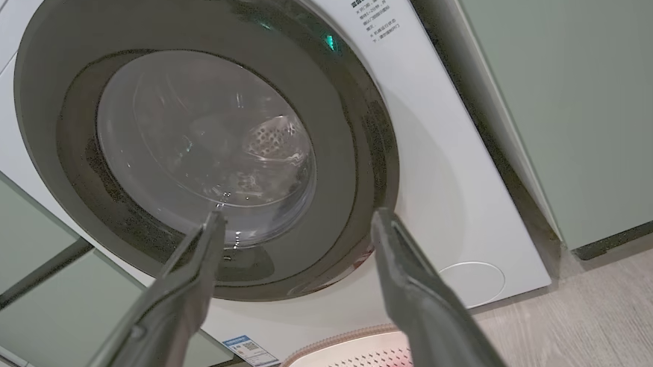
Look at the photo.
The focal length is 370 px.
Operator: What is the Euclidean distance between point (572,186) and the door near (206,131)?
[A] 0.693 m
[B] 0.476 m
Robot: [B] 0.476 m
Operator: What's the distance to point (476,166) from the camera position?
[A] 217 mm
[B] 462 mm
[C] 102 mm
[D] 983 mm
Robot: [B] 462 mm
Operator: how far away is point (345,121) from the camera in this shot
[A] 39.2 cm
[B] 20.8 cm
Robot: [A] 39.2 cm
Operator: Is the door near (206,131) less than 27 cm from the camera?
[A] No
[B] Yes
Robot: [A] No
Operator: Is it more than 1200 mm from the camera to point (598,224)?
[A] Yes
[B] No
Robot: [B] No
